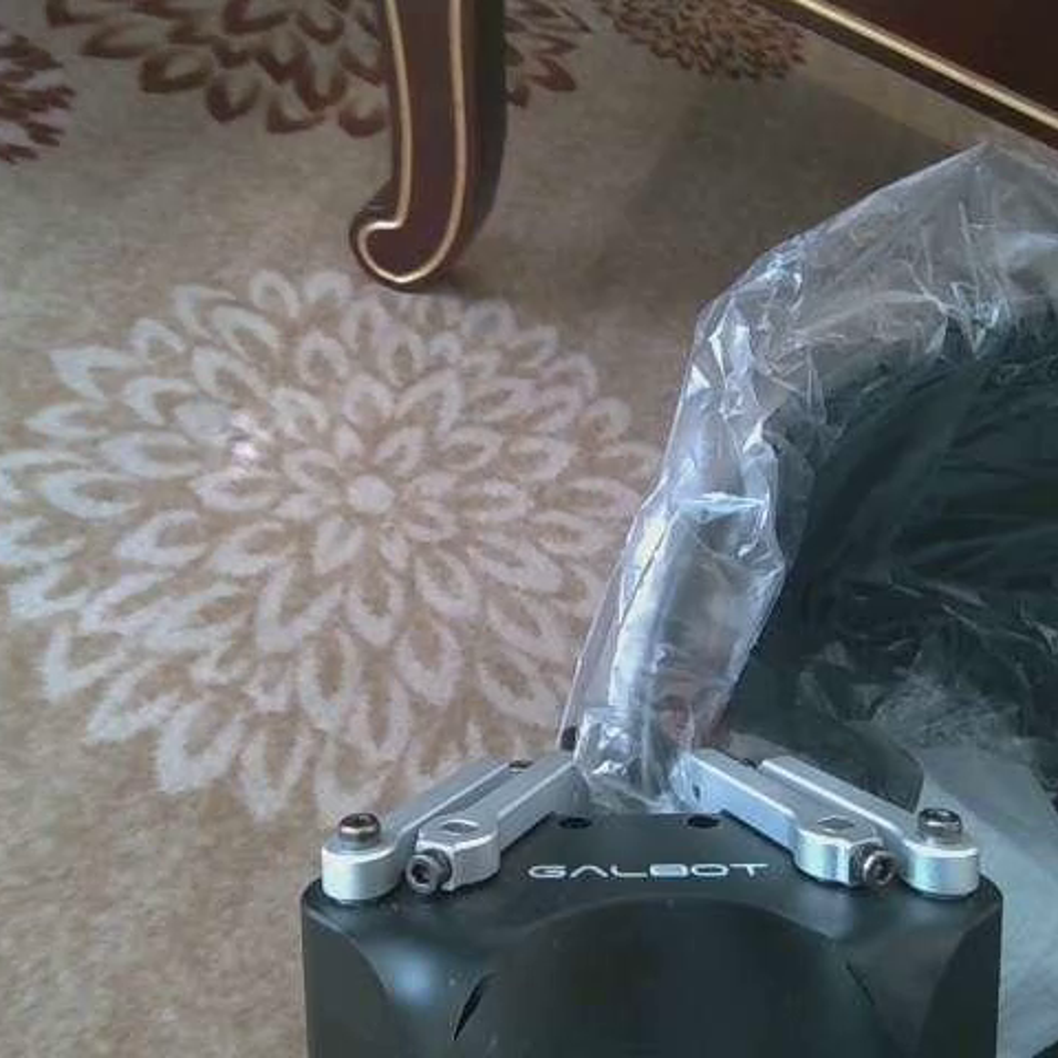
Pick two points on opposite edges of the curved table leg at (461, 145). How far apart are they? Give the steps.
Actual size: about 7.6 cm
Opposite edges: (390, 136), (502, 151)
Apparent size = sqrt((502 - 390)^2 + (151 - 136)^2) = 113 px
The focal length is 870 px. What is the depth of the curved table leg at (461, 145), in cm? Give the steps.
Distance = focal length * actual size / apparent size = 870 * 7.6 / 113 = 58.5 cm
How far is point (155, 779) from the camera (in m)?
0.457
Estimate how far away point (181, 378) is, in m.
0.592
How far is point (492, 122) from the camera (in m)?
0.582
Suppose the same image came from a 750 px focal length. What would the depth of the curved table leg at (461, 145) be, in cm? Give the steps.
Distance = focal length * actual size / apparent size = 750 * 7.6 / 113 = 50.4 cm
